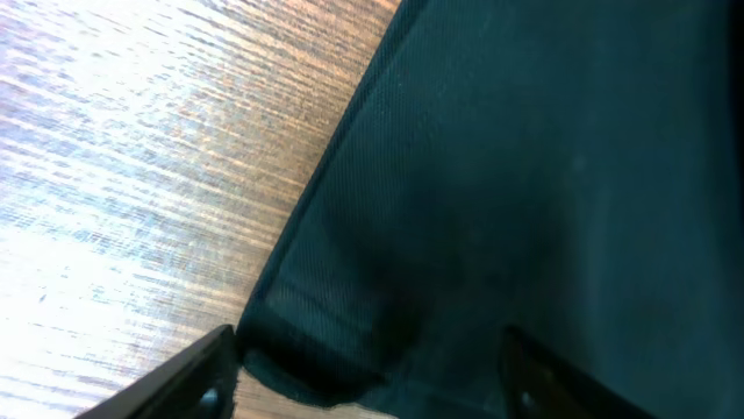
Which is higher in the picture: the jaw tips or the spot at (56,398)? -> The jaw tips.
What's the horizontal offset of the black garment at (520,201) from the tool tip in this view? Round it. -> Right: 4 cm.
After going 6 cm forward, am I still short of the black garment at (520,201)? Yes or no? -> No.
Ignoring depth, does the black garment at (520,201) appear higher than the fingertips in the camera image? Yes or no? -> Yes.
